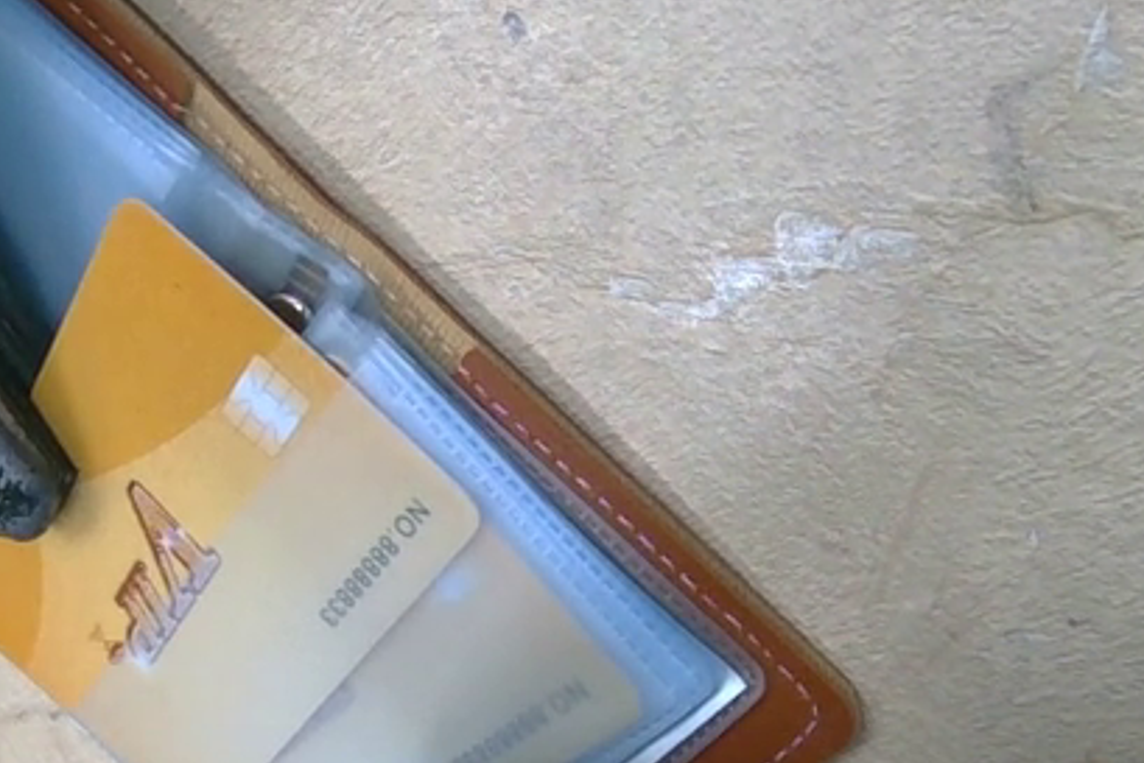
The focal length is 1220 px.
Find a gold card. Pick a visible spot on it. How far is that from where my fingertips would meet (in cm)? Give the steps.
Where the fingertips would meet: pixel (465, 760), depth: about 14.8 cm
Gold card: pixel (255, 529), depth: about 15.1 cm
Ahead = object depth - fingertip depth = 15.1 - 14.8 = 0.3 cm
Right of the fingertips: about -2.6 cm
Down from the fingertips: about -2.8 cm
Distance = sqrt(ahead^2 + right^2 + down^2) = sqrt(0.3^2 + (-2.6)^2 + (-2.8)^2) = 3.8 cm
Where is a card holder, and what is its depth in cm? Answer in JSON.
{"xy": [751, 739], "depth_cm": 13.2}
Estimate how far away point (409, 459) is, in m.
0.135
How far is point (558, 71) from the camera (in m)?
0.118
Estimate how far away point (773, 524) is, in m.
0.125
